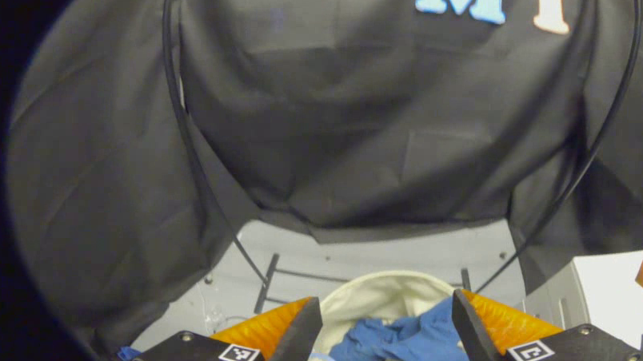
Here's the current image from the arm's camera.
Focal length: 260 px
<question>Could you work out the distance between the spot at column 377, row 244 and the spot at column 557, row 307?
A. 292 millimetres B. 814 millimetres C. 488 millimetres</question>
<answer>B</answer>
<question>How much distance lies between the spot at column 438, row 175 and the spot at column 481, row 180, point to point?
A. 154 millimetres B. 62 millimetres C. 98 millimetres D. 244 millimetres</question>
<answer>D</answer>
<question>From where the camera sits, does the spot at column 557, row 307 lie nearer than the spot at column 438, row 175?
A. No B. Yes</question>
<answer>B</answer>
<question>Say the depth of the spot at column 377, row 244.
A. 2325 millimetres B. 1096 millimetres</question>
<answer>B</answer>
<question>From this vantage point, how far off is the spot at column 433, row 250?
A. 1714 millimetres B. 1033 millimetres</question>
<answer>B</answer>
